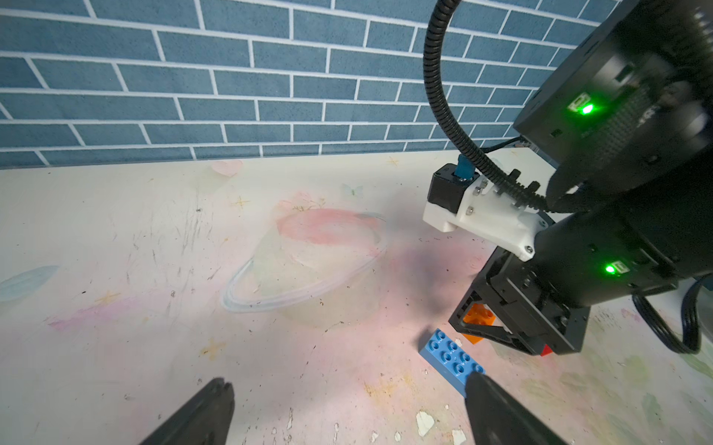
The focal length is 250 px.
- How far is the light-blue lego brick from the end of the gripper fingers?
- about 9 inches
